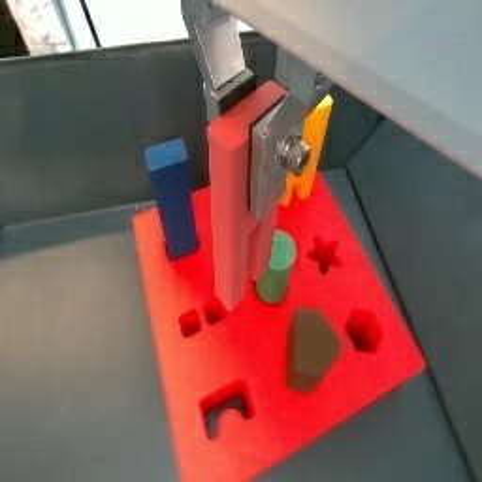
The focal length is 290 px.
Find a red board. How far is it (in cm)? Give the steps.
Location: (208, 354)
Opposite edges: (157, 348), (390, 302)
Apparent size = sqrt((390 - 157)**2 + (348 - 302)**2) = 237 px
Real size ~ 23.3 cm
Distance = focal length * real size / apparent size = 290 * 23.3 / 237 = 28.5 cm
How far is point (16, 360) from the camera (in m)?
0.314
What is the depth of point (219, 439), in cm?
24.2
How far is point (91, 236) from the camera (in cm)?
38.4
